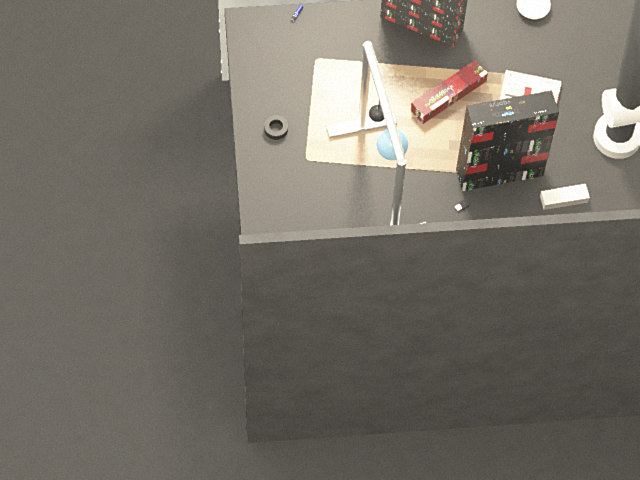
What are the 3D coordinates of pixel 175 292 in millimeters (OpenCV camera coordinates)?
(-368, 134, 5058)

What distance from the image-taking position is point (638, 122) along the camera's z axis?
14.543 feet

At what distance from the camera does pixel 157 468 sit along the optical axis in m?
4.846

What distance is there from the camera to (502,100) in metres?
4.270

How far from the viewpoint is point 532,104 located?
426.6 centimetres

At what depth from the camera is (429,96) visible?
179.58 inches

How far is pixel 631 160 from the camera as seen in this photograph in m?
4.541

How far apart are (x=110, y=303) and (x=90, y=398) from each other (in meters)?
0.262

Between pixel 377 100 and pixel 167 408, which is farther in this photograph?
pixel 167 408

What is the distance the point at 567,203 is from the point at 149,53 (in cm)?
142.5

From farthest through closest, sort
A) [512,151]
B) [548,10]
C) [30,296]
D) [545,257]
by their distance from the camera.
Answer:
[30,296] > [548,10] > [512,151] > [545,257]

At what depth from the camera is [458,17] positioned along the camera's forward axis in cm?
456.0

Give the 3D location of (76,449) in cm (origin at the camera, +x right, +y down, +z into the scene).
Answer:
(-59.6, 51.3, 486.4)

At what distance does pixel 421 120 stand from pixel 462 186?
0.645 feet

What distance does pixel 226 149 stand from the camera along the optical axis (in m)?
5.247

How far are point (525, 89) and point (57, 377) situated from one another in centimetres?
136.8

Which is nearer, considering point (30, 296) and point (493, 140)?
point (493, 140)
